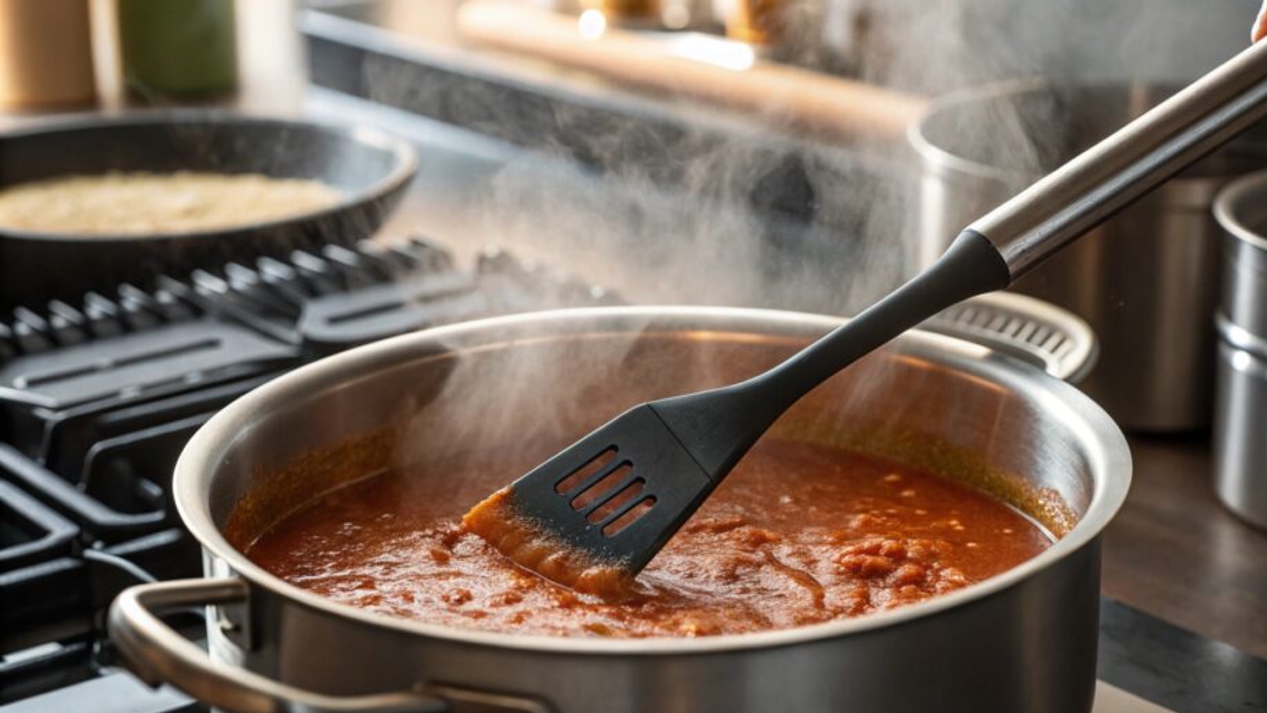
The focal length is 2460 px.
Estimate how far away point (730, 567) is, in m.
0.805
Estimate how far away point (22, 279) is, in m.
1.161
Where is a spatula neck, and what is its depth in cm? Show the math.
Pixel: (822, 358)
Edge pixels: (684, 444), (998, 253)
Apparent size = √((998 − 684)² + (444 − 253)²) = 368 px
Actual size ≈ 11.6 cm
Depth = focal length × actual size ÷ apparent size = 2460 × 11.6 ÷ 368 = 77.5 cm
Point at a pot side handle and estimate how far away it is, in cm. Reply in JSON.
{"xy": [315, 709], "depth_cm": 62.9}
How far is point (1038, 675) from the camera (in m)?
0.687
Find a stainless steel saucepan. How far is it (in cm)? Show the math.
Pixel: (648, 690)
Edge pixels: (118, 605), (1094, 583)
Apparent size = √((1094 − 118)² + (605 − 583)²) = 976 px
Actual size ≈ 26.6 cm
Depth = focal length × actual size ÷ apparent size = 2460 × 26.6 ÷ 976 = 67.0 cm
